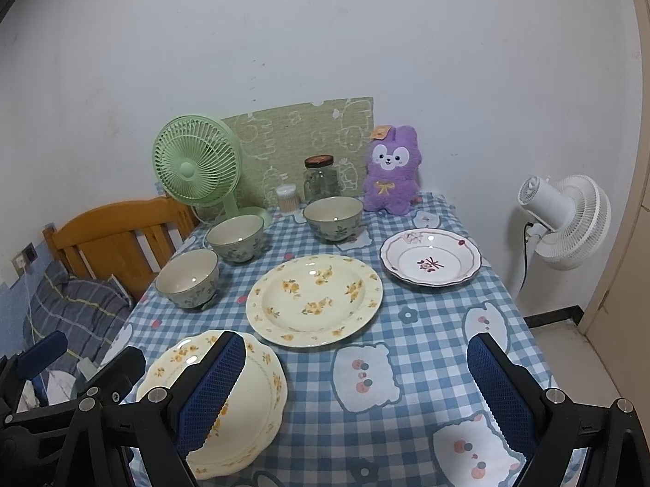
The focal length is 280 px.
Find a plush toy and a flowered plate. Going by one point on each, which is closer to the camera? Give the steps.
Plush toy: at (392, 158), depth ~ 64.1 cm
Flowered plate: at (423, 256), depth ~ 51.7 cm
Compare the depths: 51.7 < 64.1
Closer: flowered plate
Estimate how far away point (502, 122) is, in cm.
66.9
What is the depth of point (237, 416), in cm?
27.2
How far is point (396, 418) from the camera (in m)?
0.274
